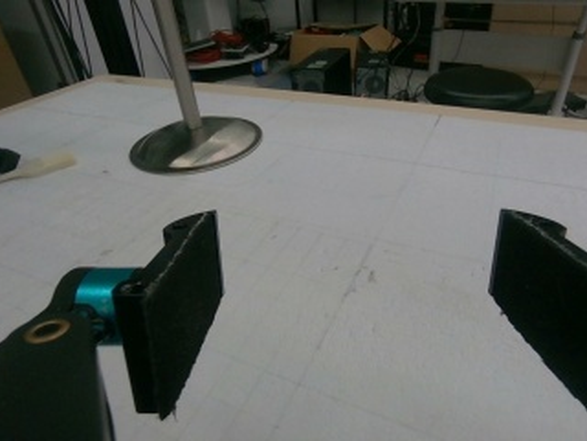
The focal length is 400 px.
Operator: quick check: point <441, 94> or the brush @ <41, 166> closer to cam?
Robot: the brush @ <41, 166>
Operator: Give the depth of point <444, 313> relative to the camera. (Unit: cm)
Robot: 23.0 centimetres
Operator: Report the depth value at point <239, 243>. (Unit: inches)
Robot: 12.0 inches
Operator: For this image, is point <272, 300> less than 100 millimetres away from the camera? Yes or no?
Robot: no
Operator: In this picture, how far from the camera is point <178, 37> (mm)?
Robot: 397 millimetres
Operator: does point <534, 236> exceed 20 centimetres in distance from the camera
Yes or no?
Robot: no
